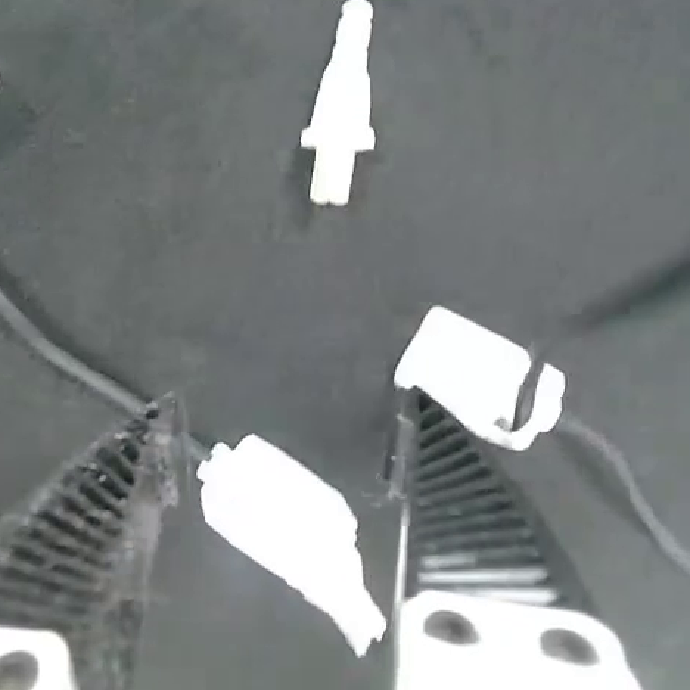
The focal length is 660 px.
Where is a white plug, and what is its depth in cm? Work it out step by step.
Location: (338, 131)
Opposite edges: (338, 24), (338, 205)
Apparent span = 205 - 24 = 181 px
Actual span ≈ 5.0 cm
Depth = focal length × actual span / apparent span = 660 × 5.0 / 181 = 18.2 cm
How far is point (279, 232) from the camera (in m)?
0.21
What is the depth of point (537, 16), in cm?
19.4
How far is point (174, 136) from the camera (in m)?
0.20
